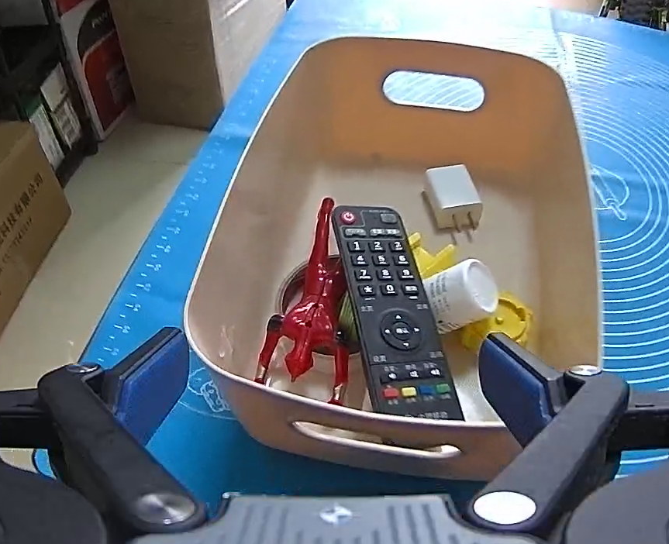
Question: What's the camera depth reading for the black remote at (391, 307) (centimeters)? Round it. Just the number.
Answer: 34

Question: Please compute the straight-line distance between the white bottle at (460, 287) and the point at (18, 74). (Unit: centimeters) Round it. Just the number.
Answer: 97

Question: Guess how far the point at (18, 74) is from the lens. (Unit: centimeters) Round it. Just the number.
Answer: 94

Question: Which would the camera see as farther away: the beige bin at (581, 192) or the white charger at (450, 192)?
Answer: white charger

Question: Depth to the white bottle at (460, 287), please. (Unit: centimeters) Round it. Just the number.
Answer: 34

